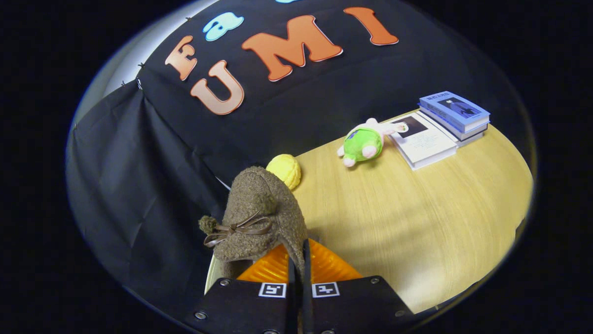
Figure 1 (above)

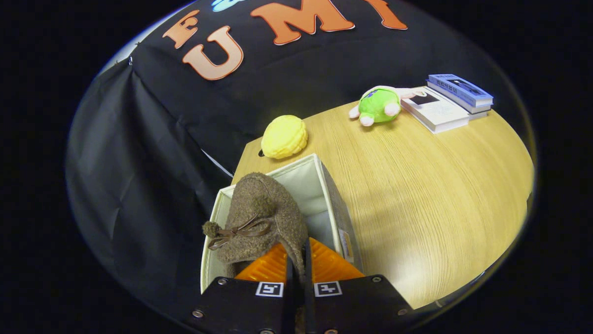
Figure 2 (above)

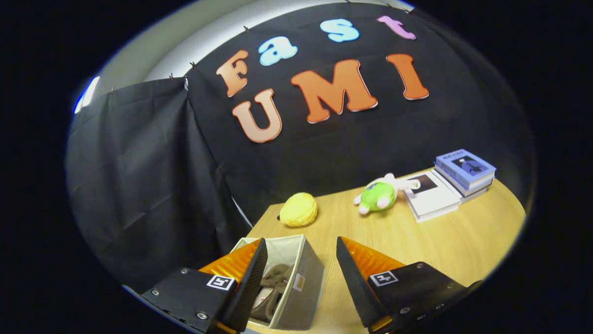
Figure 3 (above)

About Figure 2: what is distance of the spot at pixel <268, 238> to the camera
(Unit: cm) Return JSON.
{"estimate_cm": 12.1}
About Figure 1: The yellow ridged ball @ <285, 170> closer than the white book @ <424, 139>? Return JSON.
{"estimate": false}
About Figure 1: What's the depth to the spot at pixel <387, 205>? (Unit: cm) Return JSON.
{"estimate_cm": 33.6}
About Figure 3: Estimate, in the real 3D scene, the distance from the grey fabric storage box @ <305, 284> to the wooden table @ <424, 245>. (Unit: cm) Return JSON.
{"estimate_cm": 31.5}
